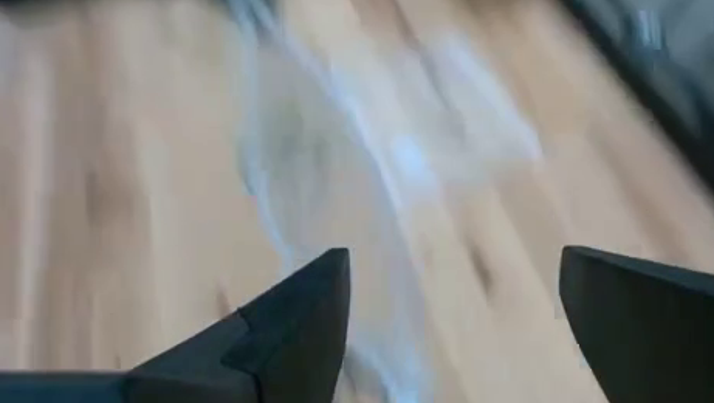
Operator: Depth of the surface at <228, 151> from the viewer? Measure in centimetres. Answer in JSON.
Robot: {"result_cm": 43}
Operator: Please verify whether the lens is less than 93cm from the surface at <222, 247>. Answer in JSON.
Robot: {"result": true}
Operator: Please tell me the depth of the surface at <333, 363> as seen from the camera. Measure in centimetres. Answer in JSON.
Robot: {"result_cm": 9}
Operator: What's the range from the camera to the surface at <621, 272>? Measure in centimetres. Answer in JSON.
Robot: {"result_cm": 8}
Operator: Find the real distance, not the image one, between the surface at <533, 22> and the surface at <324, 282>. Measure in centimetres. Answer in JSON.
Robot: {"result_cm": 53}
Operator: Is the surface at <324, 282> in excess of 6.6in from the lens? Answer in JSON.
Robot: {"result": false}
